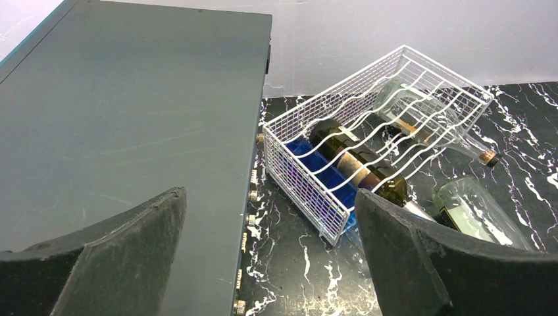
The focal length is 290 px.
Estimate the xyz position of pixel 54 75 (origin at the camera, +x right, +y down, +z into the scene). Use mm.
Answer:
(-232, -91, 298)

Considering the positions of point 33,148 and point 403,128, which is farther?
point 403,128

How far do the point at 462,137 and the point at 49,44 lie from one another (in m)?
0.692

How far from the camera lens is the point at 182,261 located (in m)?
0.199

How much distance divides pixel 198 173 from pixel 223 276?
0.087 meters

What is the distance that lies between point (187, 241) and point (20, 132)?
0.630 ft

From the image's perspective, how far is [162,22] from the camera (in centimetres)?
36.6

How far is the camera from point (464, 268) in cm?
6.6

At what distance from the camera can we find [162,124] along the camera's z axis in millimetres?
269

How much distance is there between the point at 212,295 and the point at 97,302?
124mm

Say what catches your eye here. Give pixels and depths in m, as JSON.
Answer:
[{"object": "blue bottle", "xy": [311, 158], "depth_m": 0.537}, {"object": "gold cap", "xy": [487, 157], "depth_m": 0.520}, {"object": "dark brown bottle", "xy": [356, 161], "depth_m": 0.515}]

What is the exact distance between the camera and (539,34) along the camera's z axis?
0.632 m

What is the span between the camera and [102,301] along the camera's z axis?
0.077 metres

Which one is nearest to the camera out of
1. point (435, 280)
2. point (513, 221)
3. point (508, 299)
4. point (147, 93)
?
point (508, 299)

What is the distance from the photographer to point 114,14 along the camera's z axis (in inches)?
14.55

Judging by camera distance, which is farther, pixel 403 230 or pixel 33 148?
pixel 33 148

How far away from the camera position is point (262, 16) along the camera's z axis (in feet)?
1.275

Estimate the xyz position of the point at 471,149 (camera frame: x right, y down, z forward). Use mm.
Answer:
(391, -22, 557)
